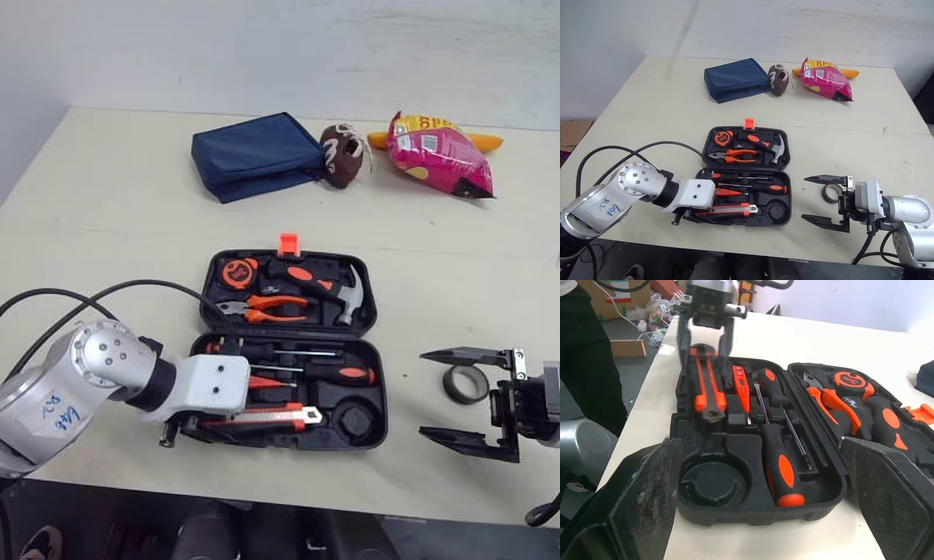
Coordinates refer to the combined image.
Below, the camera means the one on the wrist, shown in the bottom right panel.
- how much further is the orange tester pen seen at <740, 385> than the orange-and-black utility knife seen at <706, 387> from the cam
Give it in cm.
- 5.4 cm
- Please determine how far apart the orange-and-black utility knife seen at <706, 387> and the orange tester pen seen at <740, 385> are. Give it in cm.
- 6.4 cm
- Can you estimate how far pixel <699, 295> is from pixel <714, 479>, in cm?
- 19.4 cm
- What distance separates pixel <769, 403> from the camera, in cm?
- 27.9 cm
- Is pixel <829, 442> farther from the camera than pixel <714, 479>? Write 1 for yes and 0 for no.
- 1
